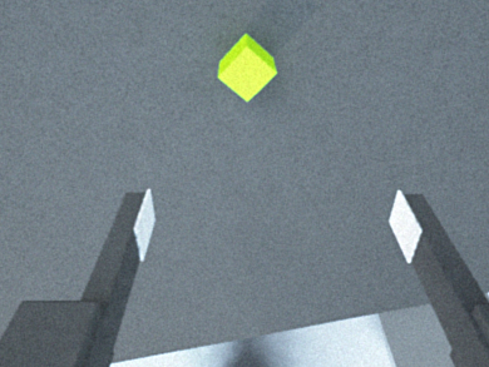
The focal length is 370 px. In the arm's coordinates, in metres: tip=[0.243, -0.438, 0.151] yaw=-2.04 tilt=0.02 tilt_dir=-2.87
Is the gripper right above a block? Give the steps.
Block: pixel (246, 68)
Going straight down, the gripper lands at: (261, 98)
Error right in the picture ~ -0.008 m
Error up in the picture ~ 0.025 m
Picture right, in the arm's axes = (cos(yaw), sin(yaw)) = (cos(-2.04), sin(-2.04)) = (-0.452, -0.892)
Picture up, in the arm's axes = (-sin(yaw), cos(yaw)) = (0.892, -0.452)
Move = error right * picture right + error up * picture up = -0.008 * (-0.452, -0.892) + 0.025 * (0.892, -0.452) = (0.026, -0.004) m
New position = tip + move = (0.243, -0.438) + (0.026, -0.004) = (0.269, -0.442) m
Distance to move = sqrt(0.026**2 + (-0.004)**2) = 0.026 m
Lined up (within 0.02 m)? 0.026 >= 0.02, so no
